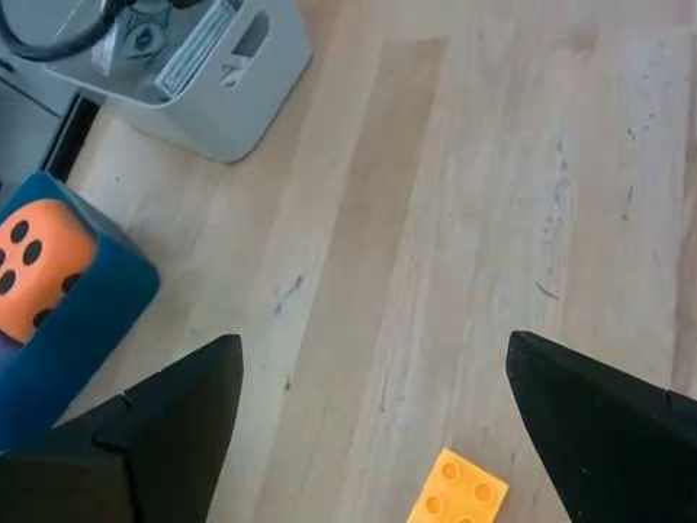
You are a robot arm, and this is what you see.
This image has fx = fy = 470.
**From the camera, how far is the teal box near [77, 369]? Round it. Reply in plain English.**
About 32 cm from the camera.

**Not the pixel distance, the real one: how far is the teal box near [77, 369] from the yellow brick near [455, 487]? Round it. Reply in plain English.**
Roughly 27 cm.

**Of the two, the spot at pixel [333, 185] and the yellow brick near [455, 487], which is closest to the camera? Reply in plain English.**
It looks like the yellow brick near [455, 487] is nearer.

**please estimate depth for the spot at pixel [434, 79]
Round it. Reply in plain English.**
It's about 32 cm away.

